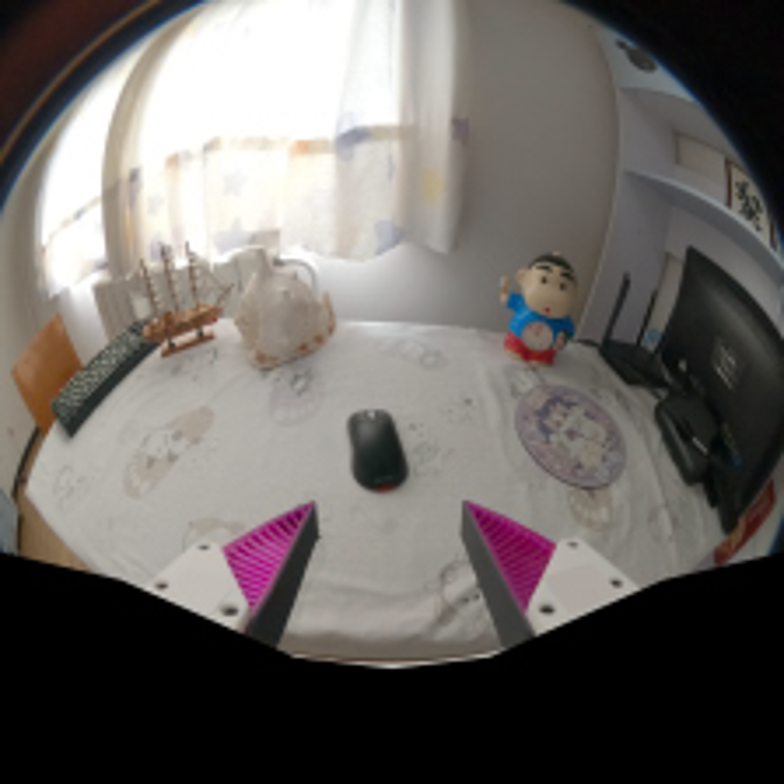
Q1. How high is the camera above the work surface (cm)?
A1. It's 32.6 cm up.

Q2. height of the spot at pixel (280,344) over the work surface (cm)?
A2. It's 4.0 cm up.

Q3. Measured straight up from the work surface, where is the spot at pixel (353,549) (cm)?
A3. Its height is 0.0 cm.

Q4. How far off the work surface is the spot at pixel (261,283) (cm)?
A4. Its height is 13.1 cm.

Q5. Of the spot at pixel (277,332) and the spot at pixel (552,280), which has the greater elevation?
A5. The spot at pixel (552,280) is higher.

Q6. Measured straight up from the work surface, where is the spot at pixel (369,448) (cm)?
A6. Its height is 2.3 cm.

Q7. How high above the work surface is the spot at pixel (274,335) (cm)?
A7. Its height is 5.7 cm.

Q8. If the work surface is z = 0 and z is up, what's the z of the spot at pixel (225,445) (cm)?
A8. It's 0.0 cm up.

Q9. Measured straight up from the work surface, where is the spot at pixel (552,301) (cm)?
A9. Its height is 15.4 cm.

